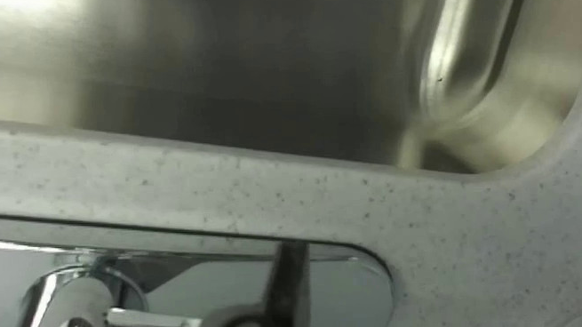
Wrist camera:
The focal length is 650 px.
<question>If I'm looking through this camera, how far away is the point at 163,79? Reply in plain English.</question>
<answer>The z-distance from the camera to the point at 163,79 is 39.4 cm.</answer>
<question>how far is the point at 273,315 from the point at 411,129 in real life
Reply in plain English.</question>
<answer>The distance of the point at 411,129 from the point at 273,315 is about 27.9 cm.</answer>
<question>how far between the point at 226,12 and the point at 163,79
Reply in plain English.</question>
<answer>The point at 226,12 and the point at 163,79 are 5.4 cm apart.</answer>
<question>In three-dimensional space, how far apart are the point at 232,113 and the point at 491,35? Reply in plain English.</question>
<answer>The direct distance between the point at 232,113 and the point at 491,35 works out to 16.0 cm.</answer>
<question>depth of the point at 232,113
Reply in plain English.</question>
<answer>The point at 232,113 lies at roughly 40.0 cm from the camera.</answer>
